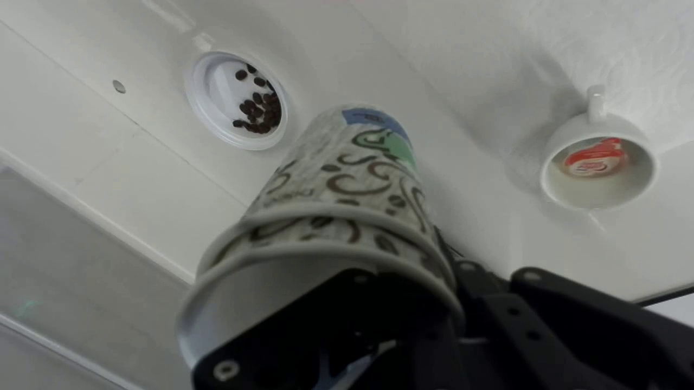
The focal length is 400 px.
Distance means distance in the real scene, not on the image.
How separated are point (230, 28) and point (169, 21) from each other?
0.06 m

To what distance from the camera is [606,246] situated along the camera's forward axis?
336mm

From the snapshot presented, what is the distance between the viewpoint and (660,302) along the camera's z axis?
0.36 m

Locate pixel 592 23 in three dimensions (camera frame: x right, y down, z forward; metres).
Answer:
(0.140, -0.101, 0.229)

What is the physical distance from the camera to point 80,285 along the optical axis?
1.184 ft

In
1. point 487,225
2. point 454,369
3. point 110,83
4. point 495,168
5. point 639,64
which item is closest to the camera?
point 454,369

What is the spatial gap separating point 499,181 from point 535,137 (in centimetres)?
5.0

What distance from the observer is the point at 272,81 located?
1.066ft

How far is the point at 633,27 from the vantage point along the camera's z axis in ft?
0.74

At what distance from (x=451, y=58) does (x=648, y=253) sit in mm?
232

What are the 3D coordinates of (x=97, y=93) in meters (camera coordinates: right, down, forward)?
(-0.261, -0.108, 0.411)

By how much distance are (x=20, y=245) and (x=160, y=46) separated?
0.692 feet

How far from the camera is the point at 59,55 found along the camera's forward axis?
391 millimetres

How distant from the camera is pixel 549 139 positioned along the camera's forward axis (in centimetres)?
26.3

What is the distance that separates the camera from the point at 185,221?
409 mm

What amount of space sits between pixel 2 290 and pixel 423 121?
0.38 m

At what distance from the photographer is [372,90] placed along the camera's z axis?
307mm

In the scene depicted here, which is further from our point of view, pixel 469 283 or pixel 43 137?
pixel 43 137

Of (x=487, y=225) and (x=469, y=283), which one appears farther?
(x=487, y=225)

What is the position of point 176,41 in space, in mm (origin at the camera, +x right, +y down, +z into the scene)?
(-146, -132, 335)

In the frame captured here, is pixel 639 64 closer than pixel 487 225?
Yes

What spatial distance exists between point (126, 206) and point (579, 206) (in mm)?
380

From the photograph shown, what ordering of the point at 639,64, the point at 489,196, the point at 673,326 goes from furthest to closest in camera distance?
the point at 489,196
the point at 639,64
the point at 673,326
